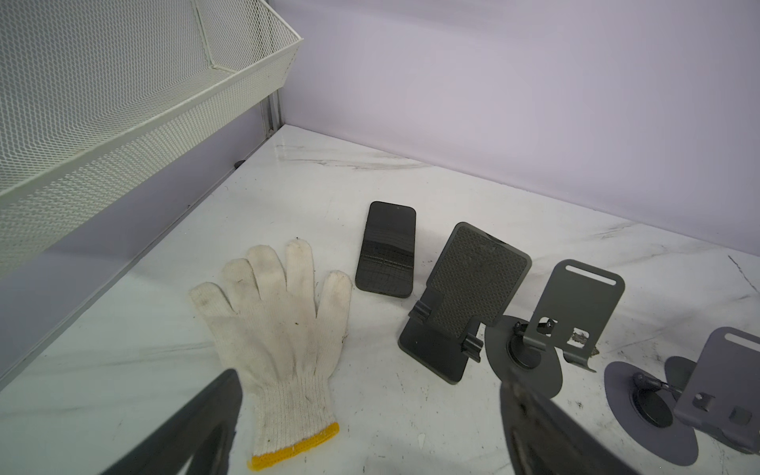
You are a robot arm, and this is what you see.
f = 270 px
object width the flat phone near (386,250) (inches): 3
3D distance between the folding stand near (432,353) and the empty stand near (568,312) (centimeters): 13
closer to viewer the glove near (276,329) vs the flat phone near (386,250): glove
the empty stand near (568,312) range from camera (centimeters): 24
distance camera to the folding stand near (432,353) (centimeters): 28
